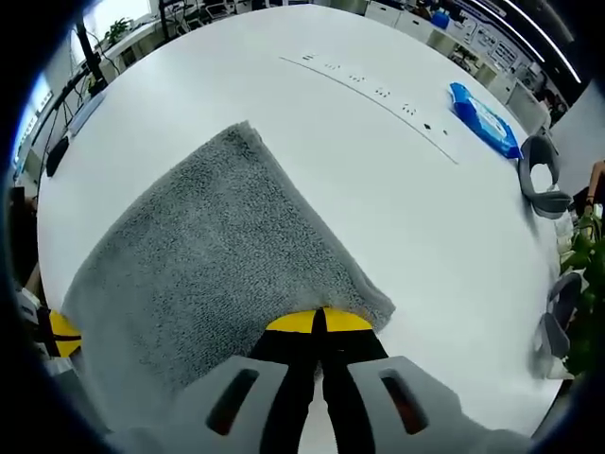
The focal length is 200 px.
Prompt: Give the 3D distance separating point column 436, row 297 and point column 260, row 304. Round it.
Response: 5 inches

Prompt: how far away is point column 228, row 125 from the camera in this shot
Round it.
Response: 7 inches

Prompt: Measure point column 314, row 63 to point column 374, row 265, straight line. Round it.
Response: 11 inches

